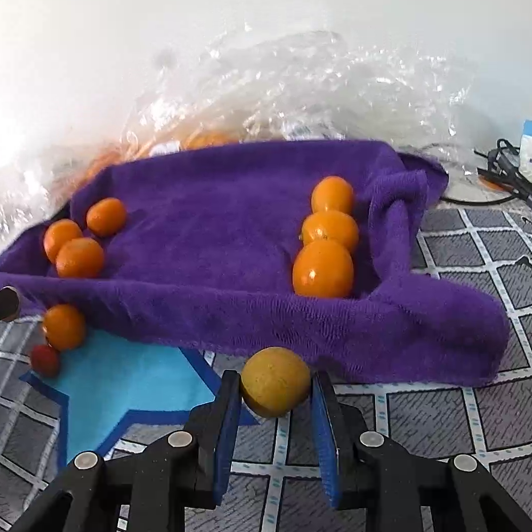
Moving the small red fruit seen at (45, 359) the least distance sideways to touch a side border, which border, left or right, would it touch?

left

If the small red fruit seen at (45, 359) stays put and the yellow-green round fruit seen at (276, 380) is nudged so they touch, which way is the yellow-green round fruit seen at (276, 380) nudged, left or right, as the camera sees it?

left

